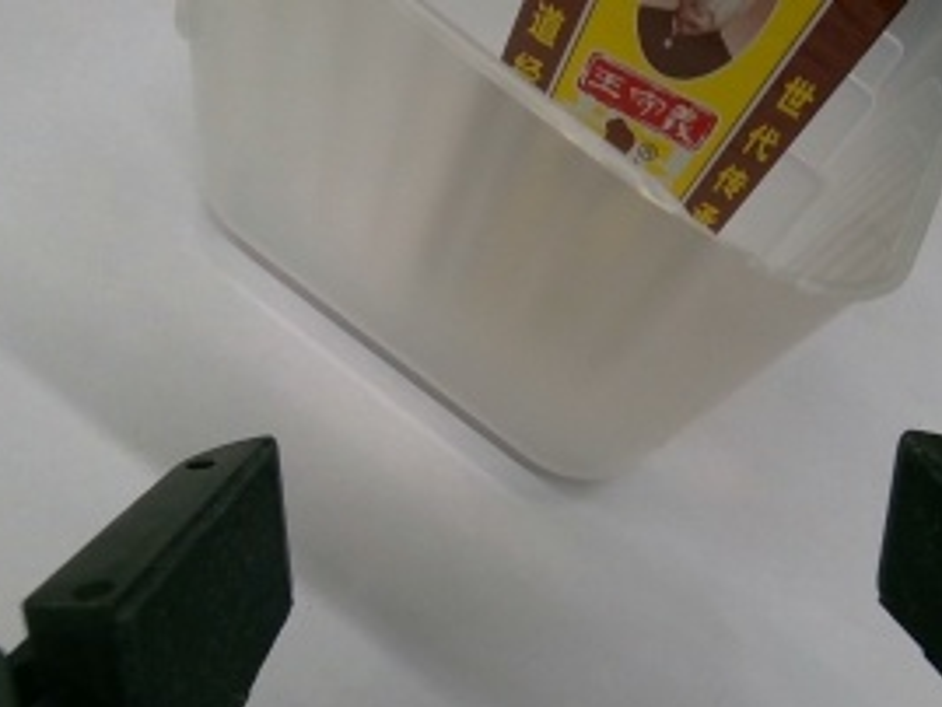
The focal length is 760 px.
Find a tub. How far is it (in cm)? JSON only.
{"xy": [481, 229], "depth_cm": 13.3}
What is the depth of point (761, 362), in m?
0.13
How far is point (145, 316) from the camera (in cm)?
17.2
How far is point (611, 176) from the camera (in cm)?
11.0
